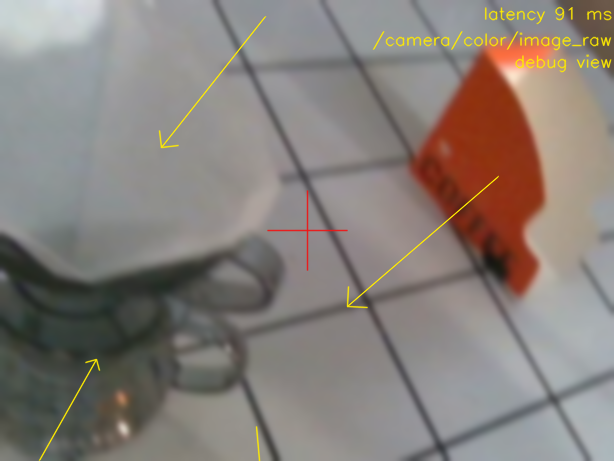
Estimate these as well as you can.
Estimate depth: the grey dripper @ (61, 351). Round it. 25 centimeters, roughly.
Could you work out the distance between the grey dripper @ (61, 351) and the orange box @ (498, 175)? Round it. 30 centimeters
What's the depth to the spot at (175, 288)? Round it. Around 20 centimeters.
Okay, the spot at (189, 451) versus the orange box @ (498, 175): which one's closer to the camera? The spot at (189, 451) is in front.
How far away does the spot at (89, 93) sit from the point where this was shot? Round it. The depth is 24 centimeters.
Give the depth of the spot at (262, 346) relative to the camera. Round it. That's 39 centimeters.
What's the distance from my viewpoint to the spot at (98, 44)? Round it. About 24 centimeters.
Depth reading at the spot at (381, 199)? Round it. Looks like 49 centimeters.
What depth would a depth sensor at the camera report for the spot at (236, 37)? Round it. I'd say 53 centimeters.
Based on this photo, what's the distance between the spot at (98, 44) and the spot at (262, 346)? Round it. The distance is about 21 centimeters.
